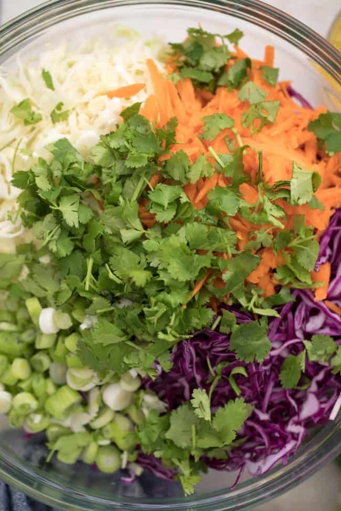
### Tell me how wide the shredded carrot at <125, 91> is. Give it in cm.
Probably around 0.7 cm.

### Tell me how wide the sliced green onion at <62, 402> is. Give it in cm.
Probably around 1.4 cm.

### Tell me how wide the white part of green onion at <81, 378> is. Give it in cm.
Probably around 1.5 cm.

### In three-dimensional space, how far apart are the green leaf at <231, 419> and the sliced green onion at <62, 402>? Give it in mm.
That's roughly 111 mm.

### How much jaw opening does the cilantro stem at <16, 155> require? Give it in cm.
Something like 0.2 cm.

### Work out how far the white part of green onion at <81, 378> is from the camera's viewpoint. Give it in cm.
46.4 cm.

